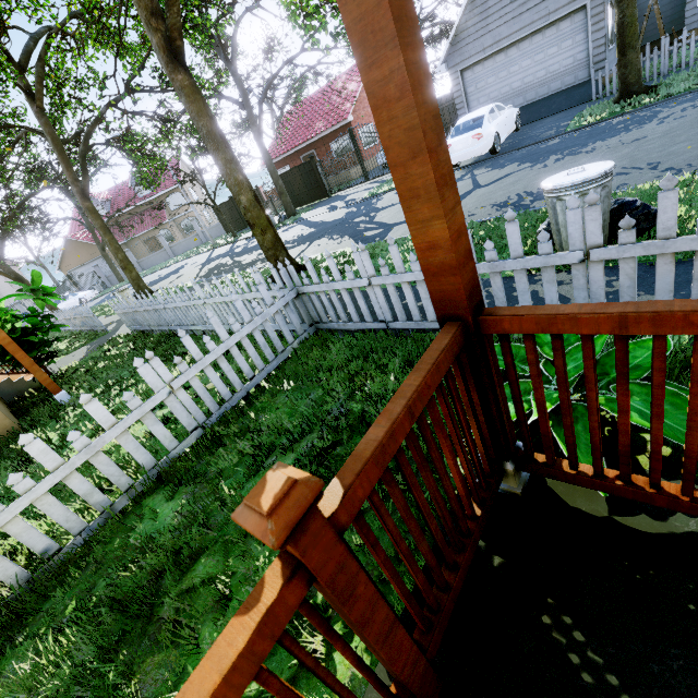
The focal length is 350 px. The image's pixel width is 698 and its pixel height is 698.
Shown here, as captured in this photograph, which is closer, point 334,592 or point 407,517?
point 334,592

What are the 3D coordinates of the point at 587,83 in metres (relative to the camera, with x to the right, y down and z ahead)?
(9.52, -10.61, 13.94)

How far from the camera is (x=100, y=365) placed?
856 centimetres

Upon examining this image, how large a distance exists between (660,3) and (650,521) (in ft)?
89.2

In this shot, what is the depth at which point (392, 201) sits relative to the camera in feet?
42.9

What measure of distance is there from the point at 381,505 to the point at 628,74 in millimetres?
15096

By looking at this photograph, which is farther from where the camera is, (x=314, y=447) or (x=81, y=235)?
(x=81, y=235)

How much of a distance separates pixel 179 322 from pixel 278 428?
5945mm

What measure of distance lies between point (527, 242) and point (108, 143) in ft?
60.9

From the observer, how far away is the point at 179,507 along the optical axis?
3053 mm

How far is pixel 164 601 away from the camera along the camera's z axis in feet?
7.52

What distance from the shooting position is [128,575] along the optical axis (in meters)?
2.38

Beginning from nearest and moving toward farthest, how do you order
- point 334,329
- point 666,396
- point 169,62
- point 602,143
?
1. point 666,396
2. point 334,329
3. point 169,62
4. point 602,143

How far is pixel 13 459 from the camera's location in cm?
555

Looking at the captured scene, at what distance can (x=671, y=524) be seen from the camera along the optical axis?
1297 mm

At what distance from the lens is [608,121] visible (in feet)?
33.1

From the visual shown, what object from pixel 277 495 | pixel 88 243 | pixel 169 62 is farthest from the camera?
pixel 88 243

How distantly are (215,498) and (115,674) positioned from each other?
1.20m

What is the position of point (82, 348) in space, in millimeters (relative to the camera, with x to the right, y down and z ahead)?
(-9097, -19, 11906)

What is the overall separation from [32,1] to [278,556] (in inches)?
746

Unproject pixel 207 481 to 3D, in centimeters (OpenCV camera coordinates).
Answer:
(-126, 118, 310)

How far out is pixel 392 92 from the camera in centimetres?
91

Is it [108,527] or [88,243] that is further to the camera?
[88,243]
